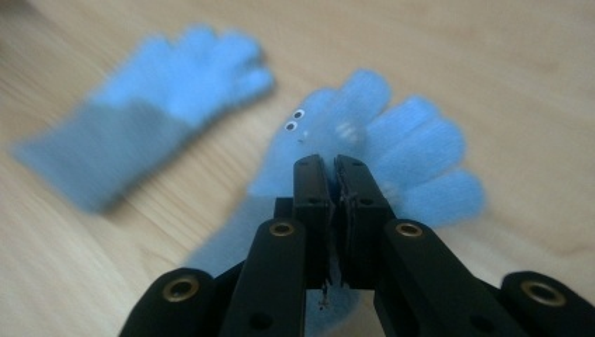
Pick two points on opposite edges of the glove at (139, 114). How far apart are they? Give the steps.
Physical span ≈ 12.9 cm
Edge pixels: (48, 180), (246, 37)
Span in pixels = √((246 − 48)² + (180 − 37)²) = 244 px
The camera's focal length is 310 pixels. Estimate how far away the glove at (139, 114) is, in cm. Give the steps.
Depth = focal length × physical span / span in pixels = 310 × 12.9 / 244 = 16.4 cm
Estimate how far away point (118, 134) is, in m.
0.152
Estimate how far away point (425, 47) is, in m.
0.189
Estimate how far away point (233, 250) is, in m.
0.118
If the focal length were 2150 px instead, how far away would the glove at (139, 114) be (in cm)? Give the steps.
Depth = focal length × physical span / span in pixels = 2150 × 12.9 / 244 = 113.7 cm
